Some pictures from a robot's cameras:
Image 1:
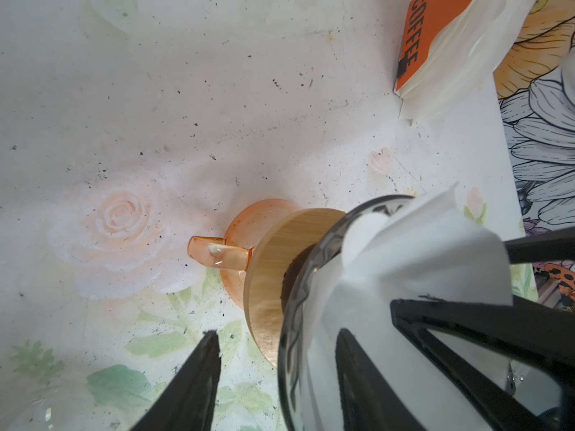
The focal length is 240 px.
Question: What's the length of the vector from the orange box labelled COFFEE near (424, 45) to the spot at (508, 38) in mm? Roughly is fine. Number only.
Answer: 73

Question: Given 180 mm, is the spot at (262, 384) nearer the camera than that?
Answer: nope

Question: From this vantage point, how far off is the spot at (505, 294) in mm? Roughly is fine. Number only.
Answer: 105

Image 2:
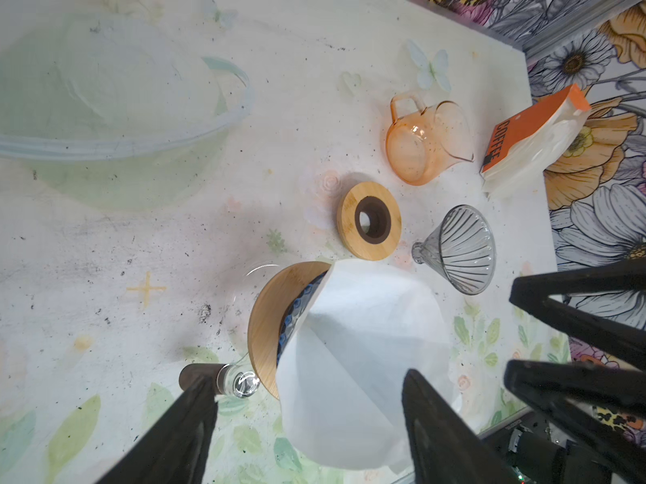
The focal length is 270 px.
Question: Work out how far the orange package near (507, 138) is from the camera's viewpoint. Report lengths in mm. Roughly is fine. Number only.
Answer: 514

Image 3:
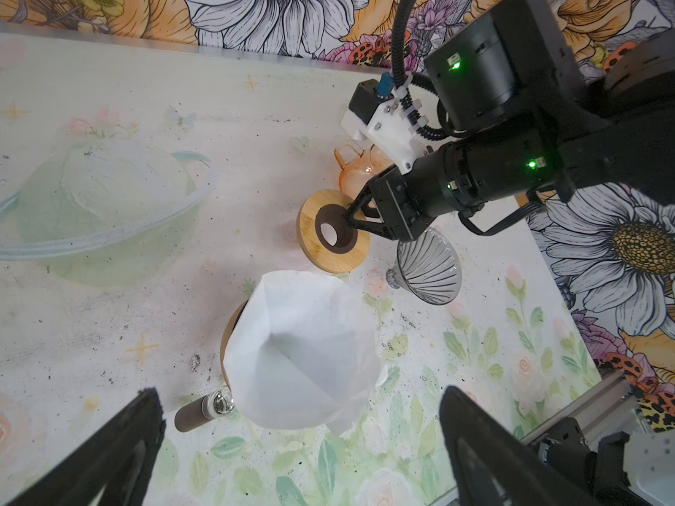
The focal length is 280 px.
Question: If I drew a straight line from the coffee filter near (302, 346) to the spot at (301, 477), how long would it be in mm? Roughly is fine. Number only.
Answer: 193

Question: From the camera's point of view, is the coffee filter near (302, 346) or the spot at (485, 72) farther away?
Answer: coffee filter near (302, 346)

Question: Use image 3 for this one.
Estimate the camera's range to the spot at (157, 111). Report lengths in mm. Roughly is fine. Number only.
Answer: 391

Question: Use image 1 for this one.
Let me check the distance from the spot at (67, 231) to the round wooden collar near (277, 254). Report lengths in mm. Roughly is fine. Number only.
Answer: 165

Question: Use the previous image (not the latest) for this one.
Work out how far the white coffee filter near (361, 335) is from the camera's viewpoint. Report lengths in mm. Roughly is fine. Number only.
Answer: 202

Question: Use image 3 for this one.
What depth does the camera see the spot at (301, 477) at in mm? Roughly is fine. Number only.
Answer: 342

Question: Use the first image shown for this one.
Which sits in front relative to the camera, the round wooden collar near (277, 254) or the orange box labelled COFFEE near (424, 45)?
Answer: round wooden collar

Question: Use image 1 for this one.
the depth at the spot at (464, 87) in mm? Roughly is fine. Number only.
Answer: 271

